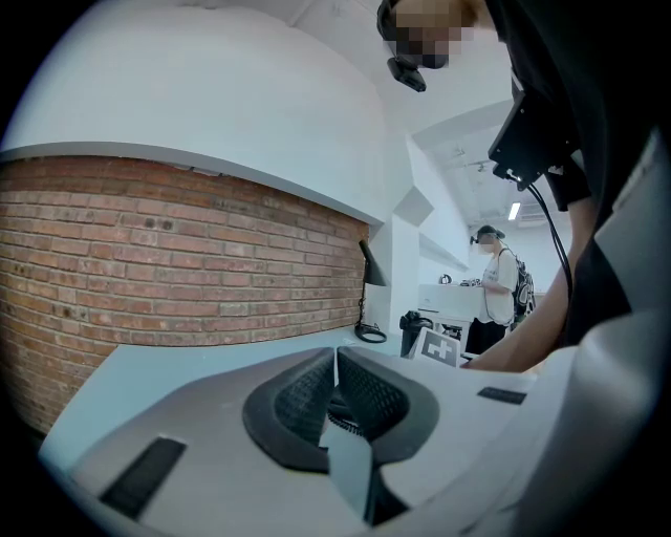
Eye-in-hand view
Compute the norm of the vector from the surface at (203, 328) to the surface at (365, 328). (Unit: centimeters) 76.3
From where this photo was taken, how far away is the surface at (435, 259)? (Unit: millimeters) 2267
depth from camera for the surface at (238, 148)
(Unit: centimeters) 43.2
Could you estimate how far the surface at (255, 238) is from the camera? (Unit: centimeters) 61.2
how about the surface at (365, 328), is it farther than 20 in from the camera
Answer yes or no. yes
